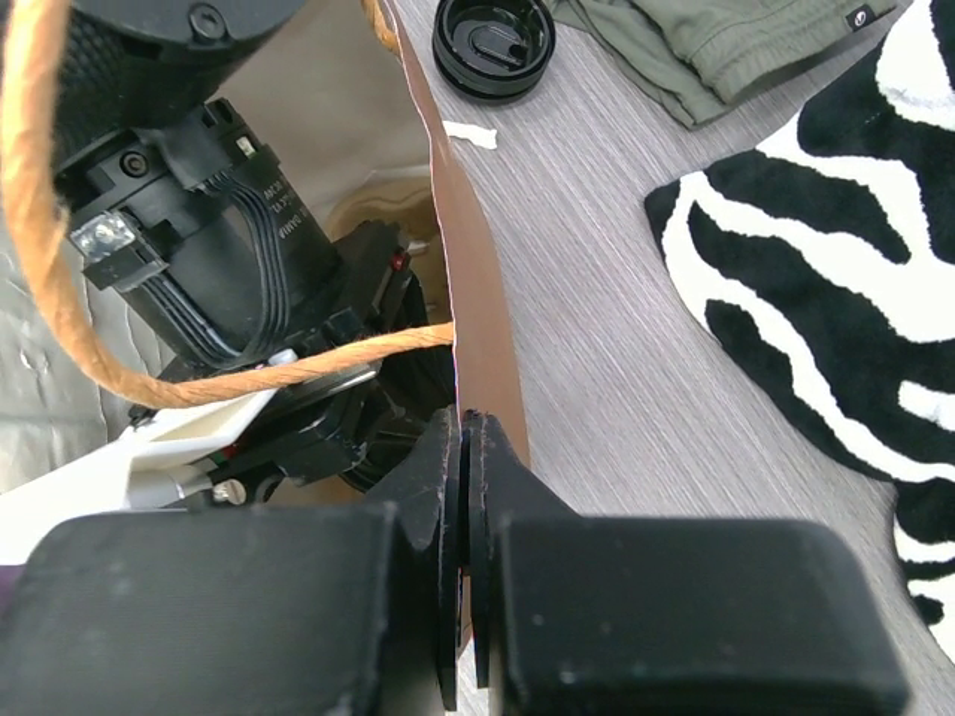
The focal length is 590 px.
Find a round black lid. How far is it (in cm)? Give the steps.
Location: (493, 45)
Endpoints: (434, 50), (552, 50)
Apparent span = 552 − 434 = 118 px
Physical span ≈ 8.7 cm
Depth = focal length × physical span ÷ apparent span = 590 × 8.7 ÷ 118 = 43.5 cm
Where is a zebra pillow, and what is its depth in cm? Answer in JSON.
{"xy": [808, 246], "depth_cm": 37.4}
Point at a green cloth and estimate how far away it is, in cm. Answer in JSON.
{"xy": [694, 52], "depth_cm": 44.2}
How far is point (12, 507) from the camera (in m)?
0.11
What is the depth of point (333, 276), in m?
0.17
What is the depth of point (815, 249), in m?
0.37
